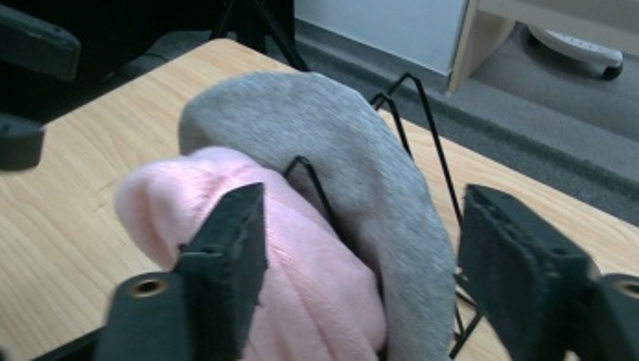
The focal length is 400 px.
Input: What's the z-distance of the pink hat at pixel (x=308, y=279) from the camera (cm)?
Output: 13.9
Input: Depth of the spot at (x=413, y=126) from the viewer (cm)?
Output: 46.7
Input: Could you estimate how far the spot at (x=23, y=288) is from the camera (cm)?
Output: 33.8
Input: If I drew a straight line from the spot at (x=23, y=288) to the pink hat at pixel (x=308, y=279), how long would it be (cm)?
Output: 32.1
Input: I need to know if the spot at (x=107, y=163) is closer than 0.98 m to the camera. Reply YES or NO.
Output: YES.
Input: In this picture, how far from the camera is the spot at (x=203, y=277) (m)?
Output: 0.070
